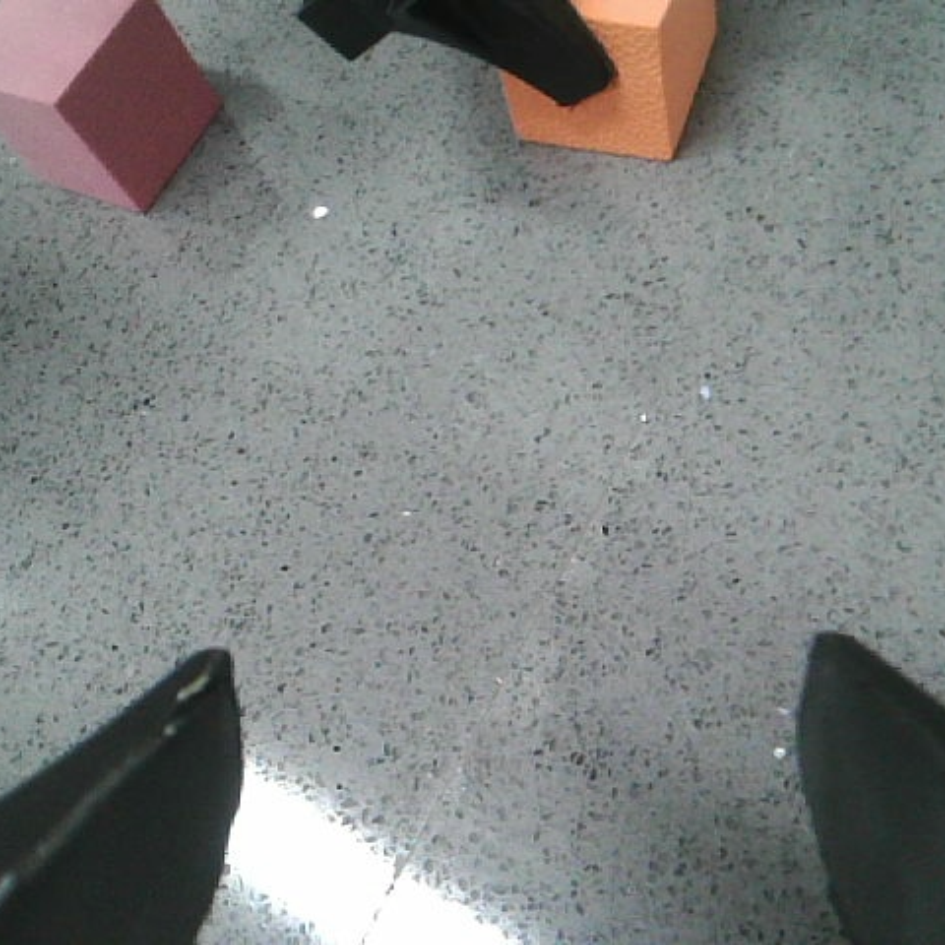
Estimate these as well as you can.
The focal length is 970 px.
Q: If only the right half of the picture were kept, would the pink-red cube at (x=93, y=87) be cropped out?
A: Yes
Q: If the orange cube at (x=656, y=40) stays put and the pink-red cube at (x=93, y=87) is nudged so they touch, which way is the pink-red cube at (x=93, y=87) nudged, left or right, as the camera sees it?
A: Right
